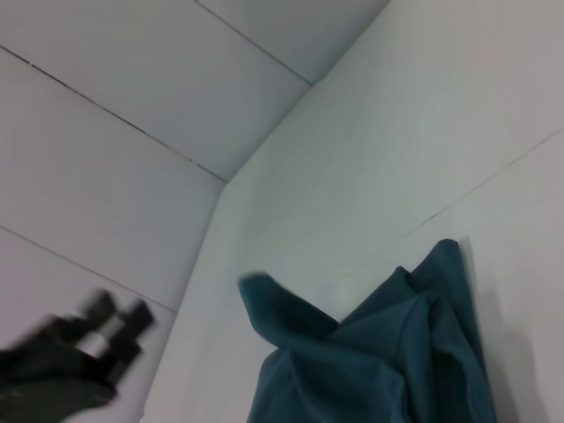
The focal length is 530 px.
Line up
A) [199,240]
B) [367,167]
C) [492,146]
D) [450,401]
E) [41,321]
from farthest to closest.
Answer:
[199,240] → [41,321] → [367,167] → [492,146] → [450,401]

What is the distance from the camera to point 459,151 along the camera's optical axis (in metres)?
0.489

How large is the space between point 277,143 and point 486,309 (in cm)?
80.1

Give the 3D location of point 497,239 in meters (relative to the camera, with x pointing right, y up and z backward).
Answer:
(0.151, -0.019, -0.386)

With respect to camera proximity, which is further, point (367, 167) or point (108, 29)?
point (108, 29)

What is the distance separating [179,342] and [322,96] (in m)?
0.521

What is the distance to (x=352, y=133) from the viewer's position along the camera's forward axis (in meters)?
0.751

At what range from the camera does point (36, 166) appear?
107.0cm

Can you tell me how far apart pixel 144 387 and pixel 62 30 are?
0.715 m

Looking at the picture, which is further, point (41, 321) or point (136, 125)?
point (136, 125)

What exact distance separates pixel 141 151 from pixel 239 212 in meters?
0.312

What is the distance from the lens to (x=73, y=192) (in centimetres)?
108.9

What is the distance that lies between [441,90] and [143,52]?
704mm

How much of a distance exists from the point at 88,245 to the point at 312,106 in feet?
1.686

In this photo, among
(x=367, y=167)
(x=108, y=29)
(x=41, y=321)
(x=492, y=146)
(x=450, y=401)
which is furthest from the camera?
(x=108, y=29)

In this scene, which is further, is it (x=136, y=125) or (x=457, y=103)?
(x=136, y=125)

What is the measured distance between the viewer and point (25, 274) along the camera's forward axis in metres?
0.956

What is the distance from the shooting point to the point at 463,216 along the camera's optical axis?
1.426 ft

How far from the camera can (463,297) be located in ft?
1.239

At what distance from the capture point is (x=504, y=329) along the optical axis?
338 millimetres

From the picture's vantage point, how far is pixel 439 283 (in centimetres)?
40.5

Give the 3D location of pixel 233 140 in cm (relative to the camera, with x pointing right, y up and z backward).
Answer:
(-12.2, 16.6, -121.8)

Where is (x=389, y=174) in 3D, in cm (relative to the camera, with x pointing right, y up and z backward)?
(11.2, 4.3, -58.9)
